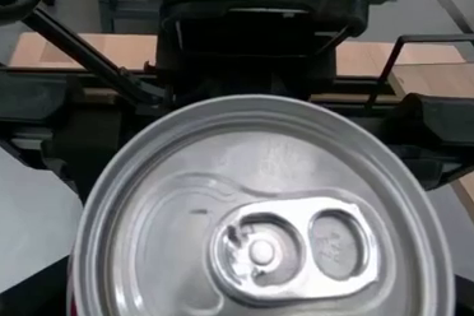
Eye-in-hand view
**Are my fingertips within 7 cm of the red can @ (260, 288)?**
yep

